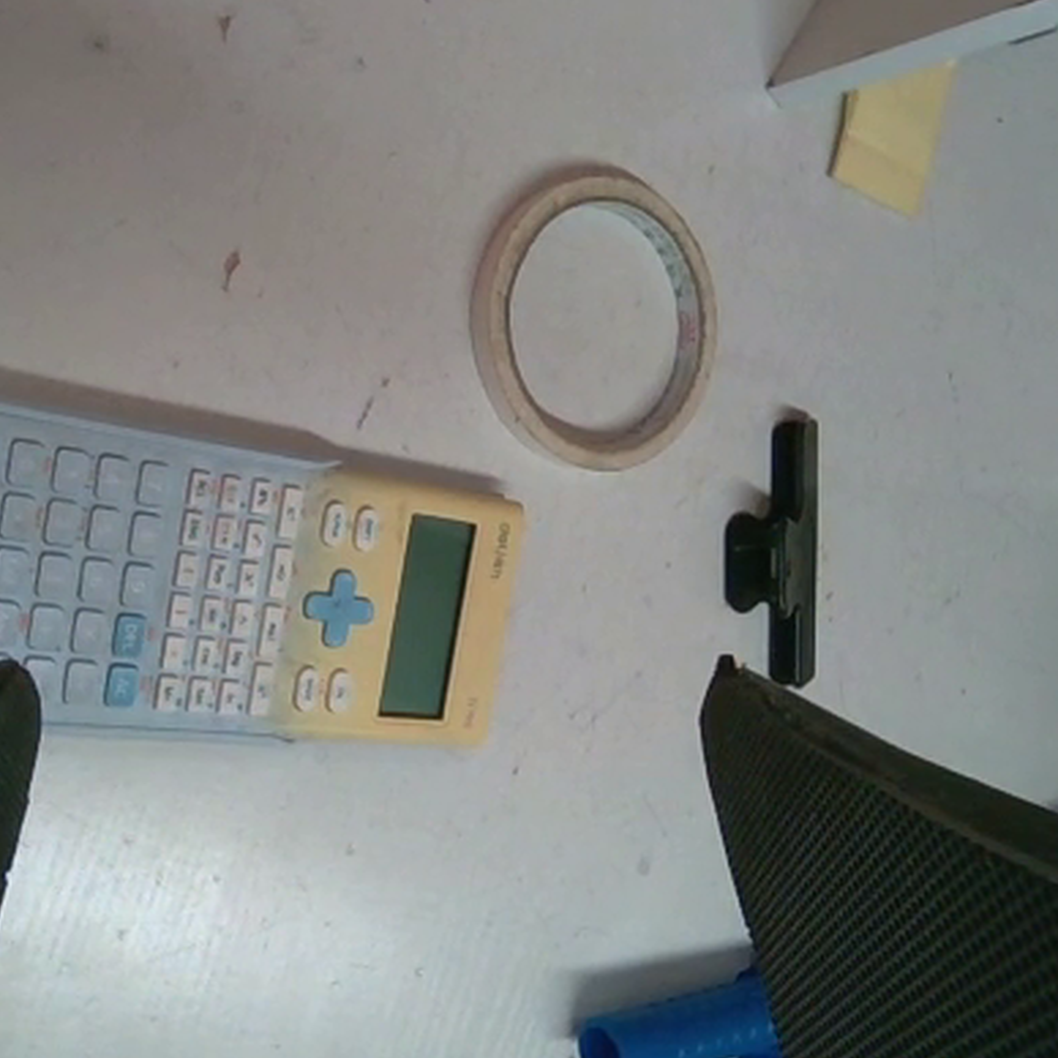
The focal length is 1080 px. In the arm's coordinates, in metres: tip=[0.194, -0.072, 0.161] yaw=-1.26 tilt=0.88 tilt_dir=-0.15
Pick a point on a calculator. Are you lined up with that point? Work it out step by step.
Calculator: at (181, 587)
Going straight down, the gripper lands at: (108, 573)
Error right in the picture ~ 0.019 m
Error up in the picture ~ -0.005 m
Picture right, in the arm's axes = (cos(yaw), sin(yaw)) = (cos(-1.26), sin(-1.26)) = (0.306, -0.952)
Picture up, in the arm's axes = (-sin(yaw), cos(yaw)) = (0.952, 0.306)
Move = error right * picture right + error up * picture up = 0.019 * (0.306, -0.952) + (-0.005) * (0.952, 0.306) = (0.001, -0.020) m
New position = tip + move = (0.194, -0.072) + (0.001, -0.020) = (0.195, -0.092) m
Length of the move = sqrt(0.001**2 + (-0.020)**2) = 0.02002 m
Lined up (within 0.02 m)? 0.02002 >= 0.02, so no
